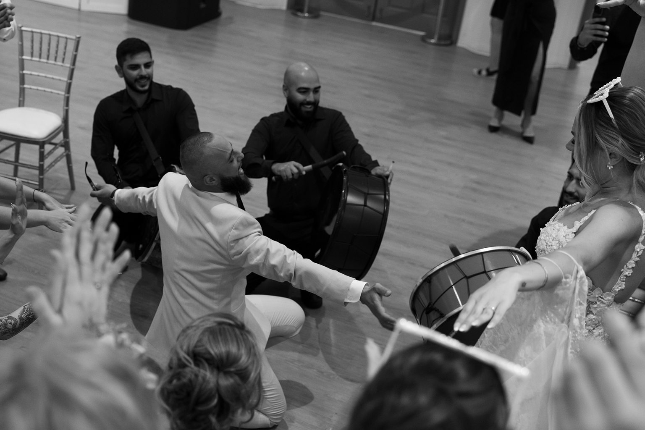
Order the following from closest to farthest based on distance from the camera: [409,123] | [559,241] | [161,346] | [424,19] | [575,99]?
[559,241] < [161,346] < [409,123] < [575,99] < [424,19]

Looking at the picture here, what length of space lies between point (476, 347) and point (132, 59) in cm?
259

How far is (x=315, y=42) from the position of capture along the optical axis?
804 cm

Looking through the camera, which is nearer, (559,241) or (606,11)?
(559,241)

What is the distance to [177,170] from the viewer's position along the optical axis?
3.04 meters

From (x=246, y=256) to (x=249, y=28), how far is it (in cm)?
638

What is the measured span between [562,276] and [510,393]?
326mm

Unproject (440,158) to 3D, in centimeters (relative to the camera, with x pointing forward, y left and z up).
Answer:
(545, -96, 46)

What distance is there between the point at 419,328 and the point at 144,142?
9.27ft

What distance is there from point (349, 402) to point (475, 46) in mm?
6545

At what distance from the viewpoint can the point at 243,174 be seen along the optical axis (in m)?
2.54

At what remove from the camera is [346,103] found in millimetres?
6289

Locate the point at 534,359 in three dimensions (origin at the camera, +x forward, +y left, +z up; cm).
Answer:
(181, -57, -39)

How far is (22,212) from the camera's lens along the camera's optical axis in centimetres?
203

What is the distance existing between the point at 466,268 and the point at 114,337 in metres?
1.36

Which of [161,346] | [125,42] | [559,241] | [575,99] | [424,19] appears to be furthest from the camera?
[424,19]

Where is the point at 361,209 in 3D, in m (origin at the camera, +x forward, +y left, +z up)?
(2.98, -0.17, 0.03)

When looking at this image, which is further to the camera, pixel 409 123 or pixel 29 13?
pixel 29 13

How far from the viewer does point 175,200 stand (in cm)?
249

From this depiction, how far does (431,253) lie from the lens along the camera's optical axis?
4.11 meters

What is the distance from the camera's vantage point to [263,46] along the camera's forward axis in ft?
25.0

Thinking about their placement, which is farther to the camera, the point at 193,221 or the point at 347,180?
the point at 347,180

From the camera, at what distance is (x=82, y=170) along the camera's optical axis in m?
4.52
